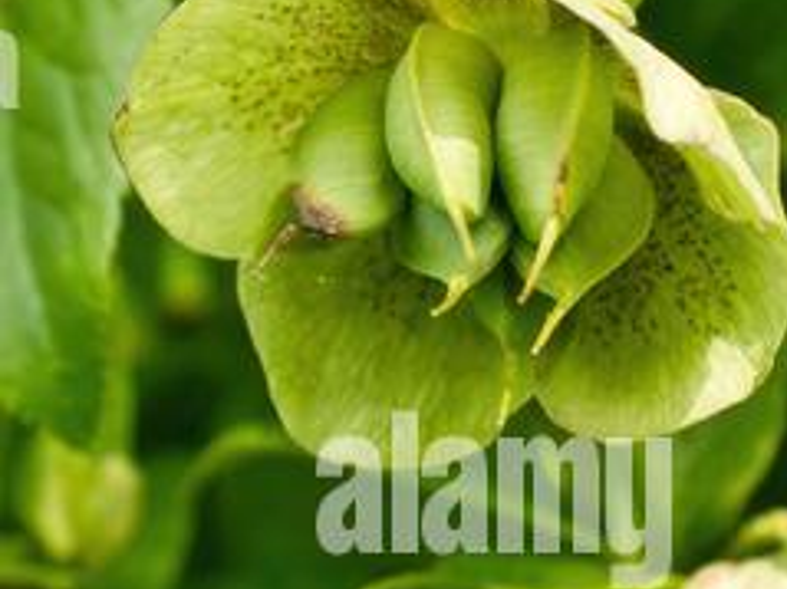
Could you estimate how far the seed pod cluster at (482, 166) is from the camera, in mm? Approximately 375 millimeters.
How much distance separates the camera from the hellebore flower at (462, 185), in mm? Approximately 372 millimeters.
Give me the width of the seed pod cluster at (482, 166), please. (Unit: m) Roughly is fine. Approximately 0.03 meters.
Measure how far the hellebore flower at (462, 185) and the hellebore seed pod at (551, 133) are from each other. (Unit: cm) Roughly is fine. Approximately 1 centimeter.
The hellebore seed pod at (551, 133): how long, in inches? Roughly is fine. Approximately 1 inch.
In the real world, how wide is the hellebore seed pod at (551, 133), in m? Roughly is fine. Approximately 0.01 meters.
